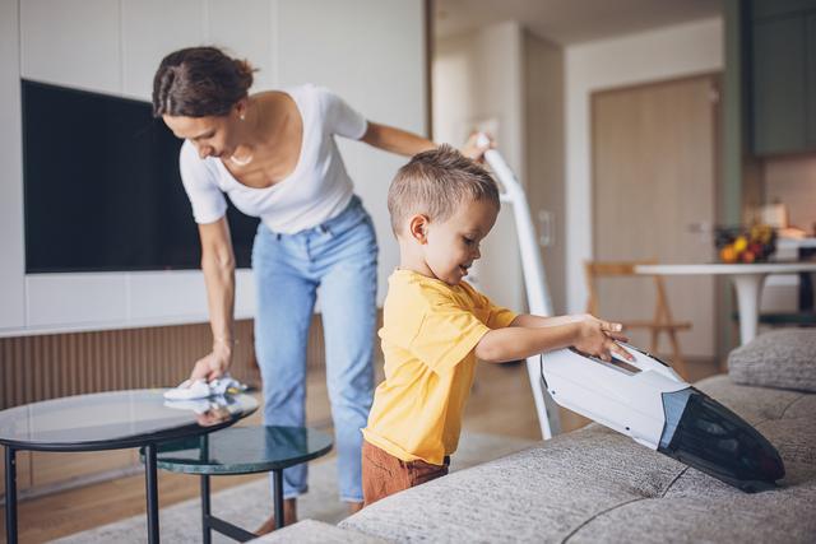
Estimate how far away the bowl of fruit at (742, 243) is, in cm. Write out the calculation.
Edges: (714, 244), (777, 238)
True size ≈ 29.9 cm
Size in the image = √((777 - 714)² + (244 - 238)²) = 63 px
Focal length ≈ 740 px
Distance from the camera = focal length · true size / size in the image = 740 · 29.9 / 63 = 351.2 cm
